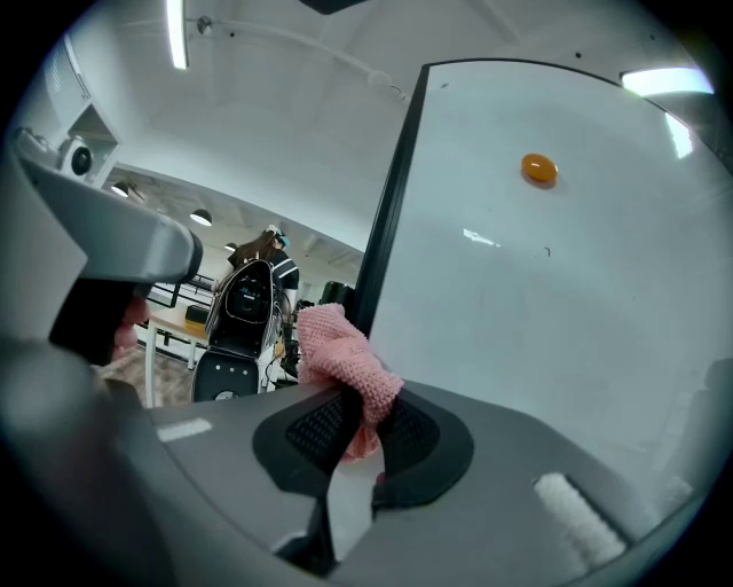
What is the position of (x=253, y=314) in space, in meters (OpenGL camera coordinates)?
(-0.547, -0.116, -0.744)

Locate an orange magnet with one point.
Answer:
(538, 170)

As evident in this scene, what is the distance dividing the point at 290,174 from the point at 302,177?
195mm

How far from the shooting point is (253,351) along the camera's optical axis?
70.7 cm

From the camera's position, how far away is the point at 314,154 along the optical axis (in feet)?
7.658

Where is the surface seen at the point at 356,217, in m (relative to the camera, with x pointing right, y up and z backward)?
(-0.178, 1.212, -2.738)

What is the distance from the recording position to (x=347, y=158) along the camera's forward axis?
8.381ft

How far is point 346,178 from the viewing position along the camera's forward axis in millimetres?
2622

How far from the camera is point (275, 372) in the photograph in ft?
3.273

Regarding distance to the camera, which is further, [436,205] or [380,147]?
[380,147]

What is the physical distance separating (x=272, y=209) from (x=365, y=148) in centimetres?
174.7

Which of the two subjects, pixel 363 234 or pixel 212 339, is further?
pixel 363 234

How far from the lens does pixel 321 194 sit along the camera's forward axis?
2.451 m

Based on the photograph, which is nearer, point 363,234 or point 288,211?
point 288,211

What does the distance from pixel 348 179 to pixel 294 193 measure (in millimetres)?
958

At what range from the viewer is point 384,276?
12.9cm

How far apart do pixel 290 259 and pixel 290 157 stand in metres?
2.372

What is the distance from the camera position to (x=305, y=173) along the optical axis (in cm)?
231.7
